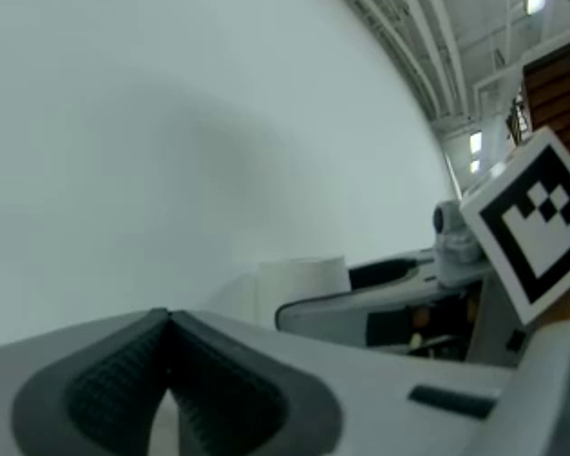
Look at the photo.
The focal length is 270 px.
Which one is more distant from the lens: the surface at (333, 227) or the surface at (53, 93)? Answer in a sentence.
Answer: The surface at (333, 227) lies farther out.
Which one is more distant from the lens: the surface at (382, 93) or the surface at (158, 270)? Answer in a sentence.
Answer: The surface at (382, 93) lies farther out.
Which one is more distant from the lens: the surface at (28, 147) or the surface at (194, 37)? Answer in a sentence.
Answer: The surface at (194, 37) lies farther out.
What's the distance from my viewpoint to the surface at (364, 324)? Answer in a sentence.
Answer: The camera is 16.2 centimeters from the surface at (364, 324).
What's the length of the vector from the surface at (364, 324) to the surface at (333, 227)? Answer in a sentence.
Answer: I'd say 22.2 centimeters.
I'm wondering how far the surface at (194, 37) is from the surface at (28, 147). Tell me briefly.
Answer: About 20.8 centimeters apart.
